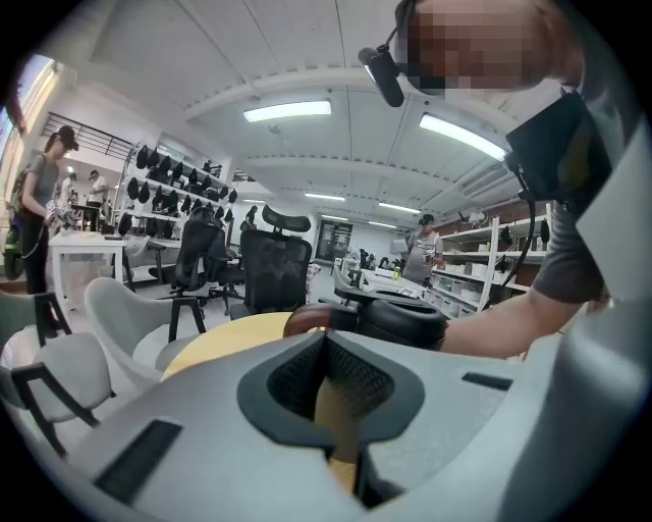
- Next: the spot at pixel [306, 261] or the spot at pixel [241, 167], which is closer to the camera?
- the spot at pixel [306, 261]
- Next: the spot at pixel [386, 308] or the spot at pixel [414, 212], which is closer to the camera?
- the spot at pixel [386, 308]
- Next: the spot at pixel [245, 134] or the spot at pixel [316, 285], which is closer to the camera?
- the spot at pixel [245, 134]
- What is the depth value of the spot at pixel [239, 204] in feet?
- 17.3 feet
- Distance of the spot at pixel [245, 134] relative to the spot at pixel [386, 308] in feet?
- 12.1 feet
